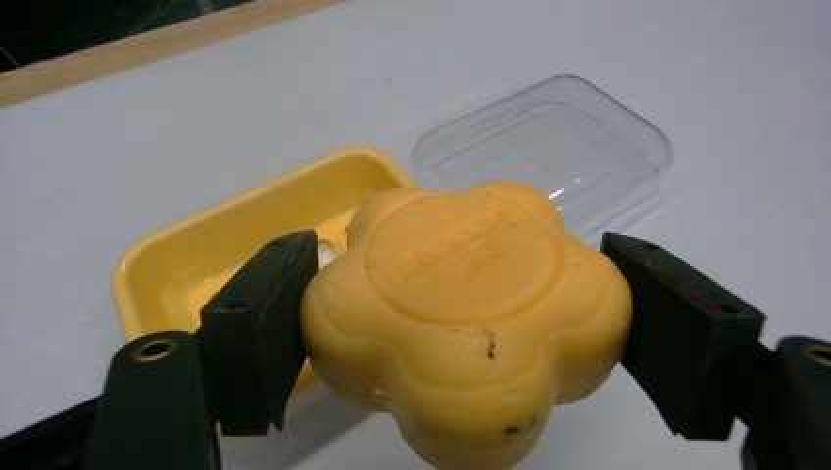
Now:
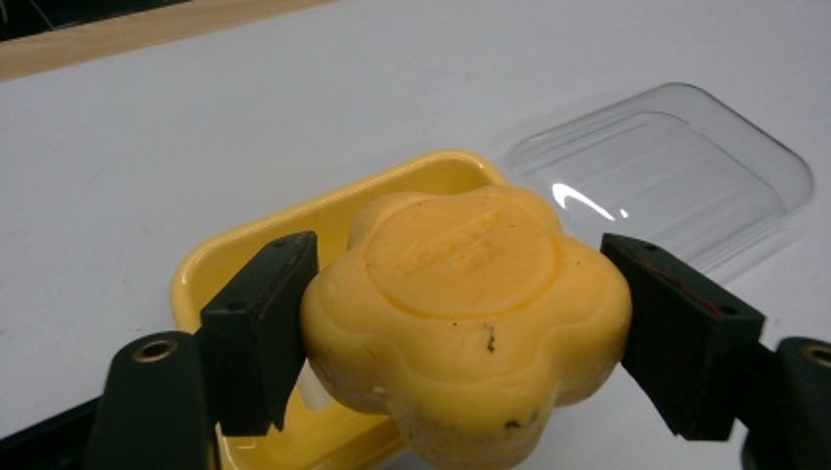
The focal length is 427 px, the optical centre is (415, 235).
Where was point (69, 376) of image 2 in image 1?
[32, 367]
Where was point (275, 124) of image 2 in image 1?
[213, 139]
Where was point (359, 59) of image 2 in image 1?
[290, 76]
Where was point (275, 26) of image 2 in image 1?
[214, 52]
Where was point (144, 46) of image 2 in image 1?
[93, 79]
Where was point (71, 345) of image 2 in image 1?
[33, 341]
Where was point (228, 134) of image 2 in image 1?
[171, 151]
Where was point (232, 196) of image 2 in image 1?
[175, 205]
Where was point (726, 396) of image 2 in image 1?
on the gripper
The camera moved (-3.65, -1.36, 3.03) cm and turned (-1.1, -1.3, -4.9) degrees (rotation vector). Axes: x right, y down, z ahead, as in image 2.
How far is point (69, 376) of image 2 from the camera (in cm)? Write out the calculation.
Match in image 1: (32, 367)
Lens distortion: small
Corrected for the turn = (32, 367) rotated by (1.1, 1.3, 4.9) degrees = (42, 324)
Disparity in y = 324 - 376 = -52 px
Pixels from centre = 324 - 235 = 89 px
Depth = (focal length × move down - pixels from centre × move ahead) / disparity = (427 × (-1.36) - 89 × 3.03) / (-52) = (-580.72 - 269.67) / (-52) = -850.39 / (-52) = 16.4 cm
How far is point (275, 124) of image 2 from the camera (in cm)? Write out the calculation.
Match in image 1: (213, 139)
Lens distortion: small
Corrected for the turn = (213, 139) rotated by (1.1, 1.3, 4.9) degrees = (233, 115)
Disparity in x = 233 - 275 = -42 px
Pixels from centre = 233 - 415 = -182 px
Depth = (focal length × move right - pixels from centre × move ahead) / disparity = (427 × (-3.65) - (-182) × 3.03) / (-42) = (-1558.55 - (-551.46)) / (-42) = -1007.09 / (-42) = 24.0 cm
